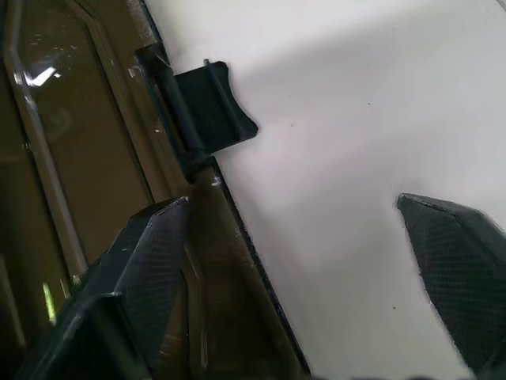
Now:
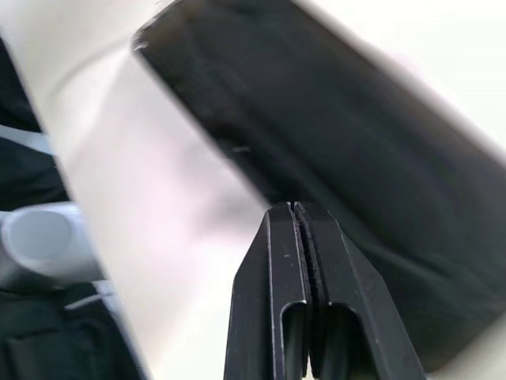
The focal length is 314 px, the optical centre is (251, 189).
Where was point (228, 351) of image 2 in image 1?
on the gripper
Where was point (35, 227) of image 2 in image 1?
out of view
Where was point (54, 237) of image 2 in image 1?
out of view
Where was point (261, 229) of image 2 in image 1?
on the gripper
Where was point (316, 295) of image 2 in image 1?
on the gripper
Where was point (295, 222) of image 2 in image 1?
on the gripper
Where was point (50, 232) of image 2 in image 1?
out of view
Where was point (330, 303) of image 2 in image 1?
on the gripper
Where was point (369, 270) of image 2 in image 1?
on the gripper
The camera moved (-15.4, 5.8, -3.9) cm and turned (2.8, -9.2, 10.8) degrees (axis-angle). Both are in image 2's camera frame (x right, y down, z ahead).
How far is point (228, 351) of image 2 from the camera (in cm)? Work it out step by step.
In image 1: it moves with the camera, so can't triangulate
Depth: about 5.3 cm
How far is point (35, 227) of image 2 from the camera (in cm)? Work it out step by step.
In image 1: out of view, so can't triangulate
Depth: about 32.8 cm
